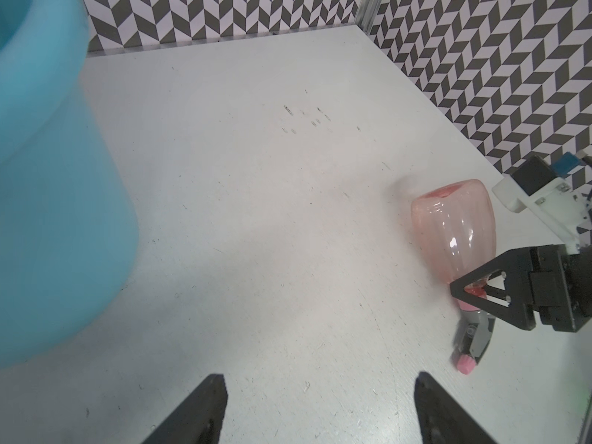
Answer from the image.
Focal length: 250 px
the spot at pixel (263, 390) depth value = 8 in.
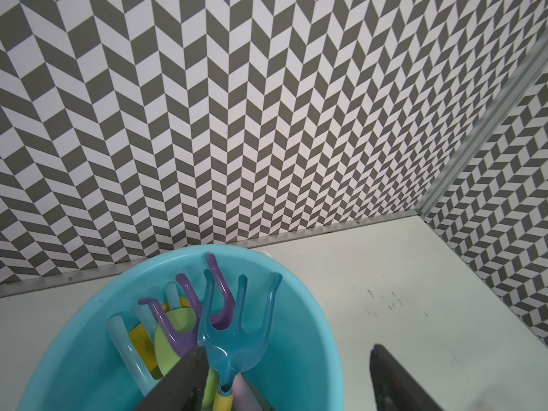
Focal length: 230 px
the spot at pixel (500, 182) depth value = 22 in.
